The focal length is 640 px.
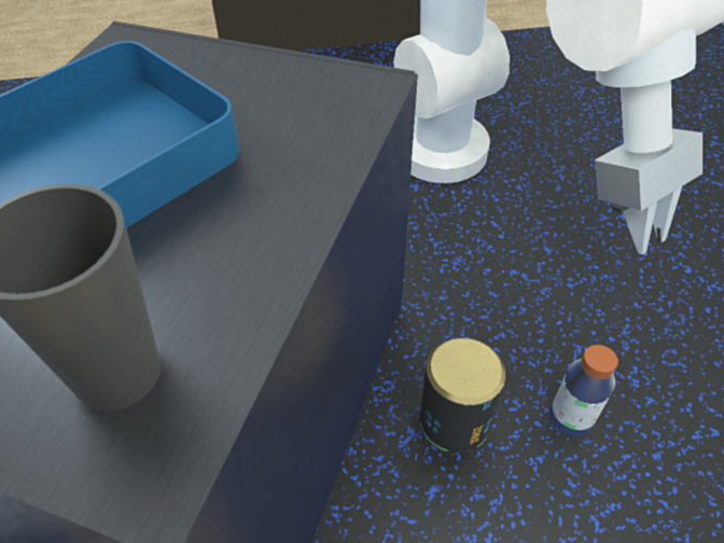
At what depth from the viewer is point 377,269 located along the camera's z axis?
599mm

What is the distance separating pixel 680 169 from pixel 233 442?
19.96 inches

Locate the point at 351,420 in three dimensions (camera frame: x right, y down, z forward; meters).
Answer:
(-0.011, 0.154, 0.663)

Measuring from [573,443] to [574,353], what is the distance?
0.372 ft

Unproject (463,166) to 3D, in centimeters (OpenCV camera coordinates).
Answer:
(14.4, -14.9, 92.4)

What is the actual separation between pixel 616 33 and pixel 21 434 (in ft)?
1.695

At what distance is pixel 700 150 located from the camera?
63.4 cm

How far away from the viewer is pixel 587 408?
0.643 meters

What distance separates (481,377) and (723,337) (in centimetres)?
34.9

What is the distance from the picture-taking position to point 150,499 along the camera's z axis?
1.036 ft

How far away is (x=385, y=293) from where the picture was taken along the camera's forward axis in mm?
669

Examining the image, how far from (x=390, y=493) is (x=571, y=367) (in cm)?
21.9

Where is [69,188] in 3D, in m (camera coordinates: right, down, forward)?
(-0.139, -0.040, 0.299)

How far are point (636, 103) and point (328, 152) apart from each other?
30.0cm

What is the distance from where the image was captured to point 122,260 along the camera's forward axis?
282 millimetres

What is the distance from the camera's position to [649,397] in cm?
71.9

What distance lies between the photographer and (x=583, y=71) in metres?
1.131

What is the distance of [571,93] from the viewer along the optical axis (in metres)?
1.090
